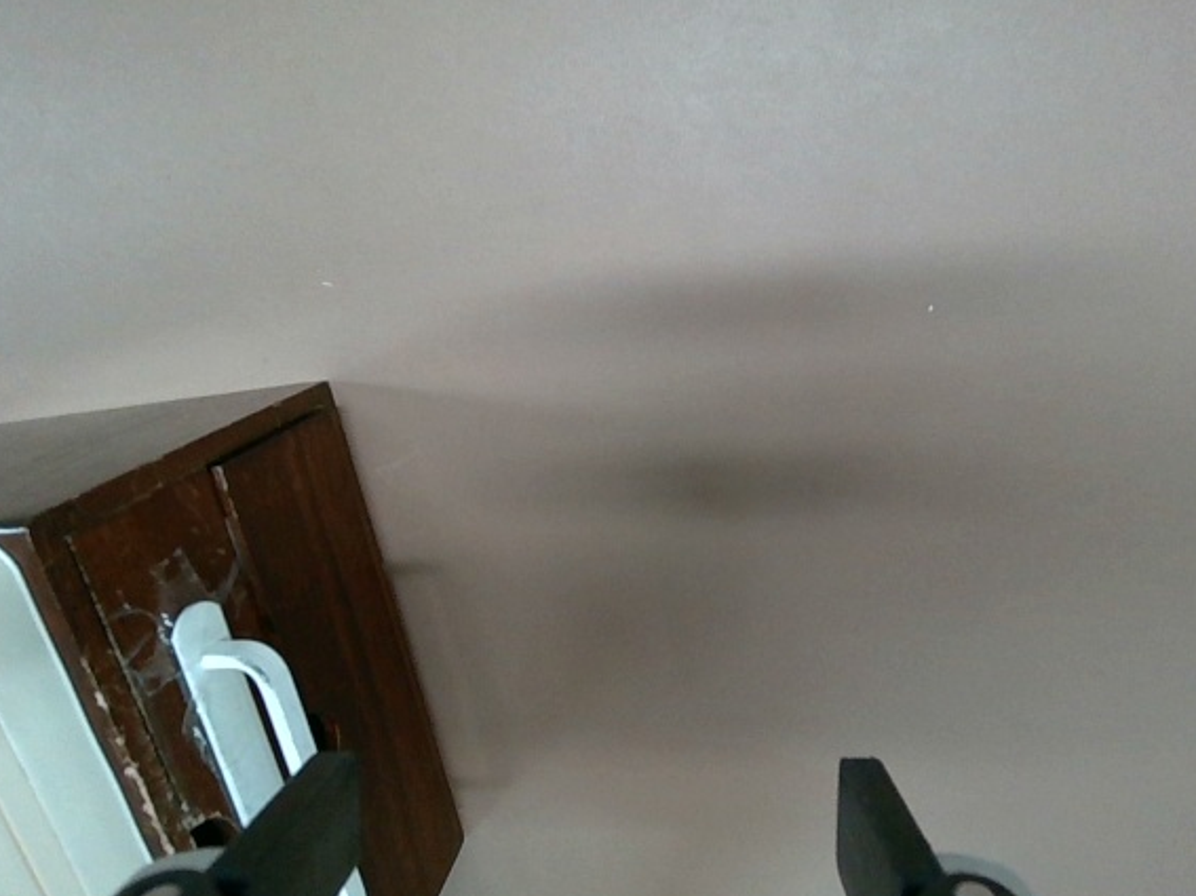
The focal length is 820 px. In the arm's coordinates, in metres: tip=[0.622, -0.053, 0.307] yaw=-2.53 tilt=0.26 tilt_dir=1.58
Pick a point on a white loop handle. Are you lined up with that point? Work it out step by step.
White loop handle: pixel (258, 747)
Spot straight below the gripper: (711, 355)
Gap right in the image ≈ -0.196 m
Gap up in the image ≈ -0.153 m
Image right, in the arm's axes = (cos(yaw), sin(yaw)) = (cos(-2.53), sin(-2.53)) = (-0.819, -0.574)
Image up, in the arm's axes = (-sin(yaw), cos(yaw)) = (0.574, -0.819)
Move = gap right · image right + gap up · image up = -0.196 · (-0.819, -0.574) + (-0.153) · (0.574, -0.819) = (0.073, 0.238) m
New position = tip + move = (0.622, -0.053) + (0.073, 0.238) = (0.695, 0.185) m
Distance to move = √(0.073² + 0.238²) = 0.249 m
Lined up (within 0.02 m)? 0.249 ≥ 0.02, so no
